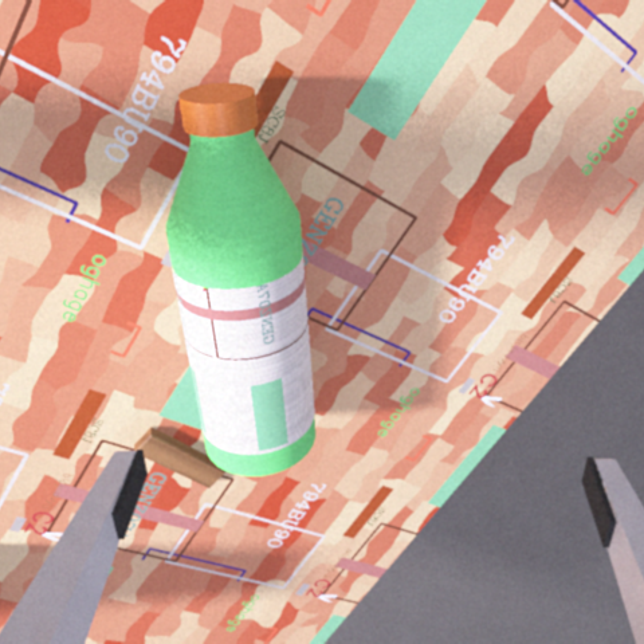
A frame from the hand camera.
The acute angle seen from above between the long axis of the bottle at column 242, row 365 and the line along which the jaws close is 88 degrees.
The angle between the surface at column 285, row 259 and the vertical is 49 degrees.
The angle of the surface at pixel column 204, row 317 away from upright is 51 degrees.
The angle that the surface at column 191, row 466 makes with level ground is 1 degree.
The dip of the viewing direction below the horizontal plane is 56 degrees.
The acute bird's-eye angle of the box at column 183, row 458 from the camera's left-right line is 43 degrees.
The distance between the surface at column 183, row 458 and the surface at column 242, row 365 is 0.11m.
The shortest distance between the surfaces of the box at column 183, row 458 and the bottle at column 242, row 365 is 0.03m.
